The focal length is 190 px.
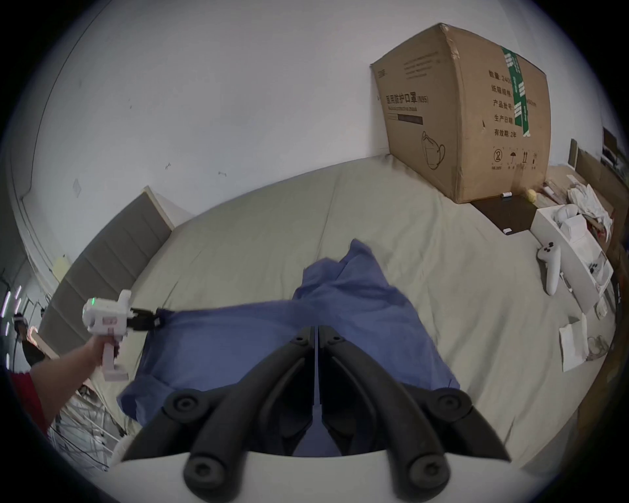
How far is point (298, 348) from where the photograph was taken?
82 millimetres

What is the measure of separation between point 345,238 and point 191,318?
16.83 inches

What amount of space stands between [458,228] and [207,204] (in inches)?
49.52

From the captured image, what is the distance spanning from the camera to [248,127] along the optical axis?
0.771 meters

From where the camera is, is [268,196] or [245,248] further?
[268,196]

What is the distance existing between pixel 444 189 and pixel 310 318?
535 millimetres

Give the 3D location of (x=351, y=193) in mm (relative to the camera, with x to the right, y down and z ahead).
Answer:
(123, -195, 596)

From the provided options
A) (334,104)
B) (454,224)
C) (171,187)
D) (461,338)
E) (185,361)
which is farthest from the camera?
(171,187)

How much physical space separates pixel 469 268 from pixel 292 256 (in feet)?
1.262

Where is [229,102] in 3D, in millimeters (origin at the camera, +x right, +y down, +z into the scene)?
(-423, -745, 670)

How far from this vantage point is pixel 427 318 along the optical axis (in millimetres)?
241

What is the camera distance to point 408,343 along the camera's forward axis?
8.62 inches

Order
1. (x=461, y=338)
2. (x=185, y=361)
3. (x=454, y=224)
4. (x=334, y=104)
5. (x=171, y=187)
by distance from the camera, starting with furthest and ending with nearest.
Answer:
(x=171, y=187)
(x=334, y=104)
(x=454, y=224)
(x=185, y=361)
(x=461, y=338)

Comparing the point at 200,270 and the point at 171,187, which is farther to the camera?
the point at 171,187

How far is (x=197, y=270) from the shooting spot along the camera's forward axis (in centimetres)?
53.6

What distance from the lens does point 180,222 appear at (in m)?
1.105

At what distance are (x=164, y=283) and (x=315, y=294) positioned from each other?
0.616m

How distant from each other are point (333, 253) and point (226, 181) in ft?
2.894

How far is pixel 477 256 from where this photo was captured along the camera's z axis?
0.917ft

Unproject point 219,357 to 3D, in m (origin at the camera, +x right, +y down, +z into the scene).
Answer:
(-0.175, 0.194, 0.279)

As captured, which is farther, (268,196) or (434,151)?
(268,196)

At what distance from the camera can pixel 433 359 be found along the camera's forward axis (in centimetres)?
18.9

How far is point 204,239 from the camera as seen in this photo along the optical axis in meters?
0.701
